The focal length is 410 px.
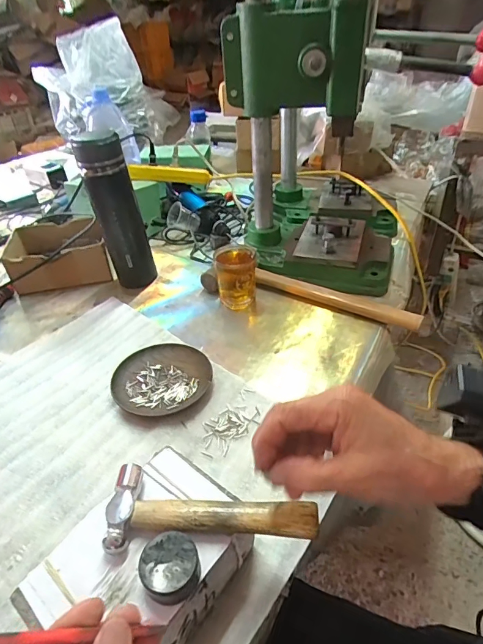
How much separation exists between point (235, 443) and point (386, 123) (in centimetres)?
91.1

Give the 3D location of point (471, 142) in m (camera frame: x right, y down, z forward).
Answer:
(0.516, -0.404, 0.928)

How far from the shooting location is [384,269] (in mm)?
636

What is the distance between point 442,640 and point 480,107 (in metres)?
0.992

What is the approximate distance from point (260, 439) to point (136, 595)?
131 mm

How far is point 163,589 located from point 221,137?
7.889 ft

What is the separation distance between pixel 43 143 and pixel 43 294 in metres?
2.282

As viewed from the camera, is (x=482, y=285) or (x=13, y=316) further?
(x=482, y=285)

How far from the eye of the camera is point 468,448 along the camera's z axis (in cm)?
25.5

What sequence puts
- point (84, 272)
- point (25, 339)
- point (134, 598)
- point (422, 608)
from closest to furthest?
1. point (134, 598)
2. point (25, 339)
3. point (84, 272)
4. point (422, 608)

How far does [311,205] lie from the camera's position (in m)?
0.826

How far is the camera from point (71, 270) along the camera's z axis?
2.143ft

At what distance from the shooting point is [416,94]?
1169 mm

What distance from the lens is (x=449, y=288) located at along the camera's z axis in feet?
3.876

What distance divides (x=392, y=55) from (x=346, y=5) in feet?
0.480

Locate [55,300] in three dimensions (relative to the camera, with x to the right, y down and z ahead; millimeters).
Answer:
(-295, -35, 657)

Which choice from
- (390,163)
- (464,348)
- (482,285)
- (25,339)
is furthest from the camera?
(482,285)

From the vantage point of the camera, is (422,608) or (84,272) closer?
(84,272)

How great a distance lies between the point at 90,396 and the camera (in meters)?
0.480

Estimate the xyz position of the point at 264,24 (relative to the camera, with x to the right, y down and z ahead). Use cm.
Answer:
(2.8, -35.8, 49.7)

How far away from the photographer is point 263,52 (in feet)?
1.711

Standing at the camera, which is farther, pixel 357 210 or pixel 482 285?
pixel 482 285

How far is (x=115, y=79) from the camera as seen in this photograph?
1.070 meters
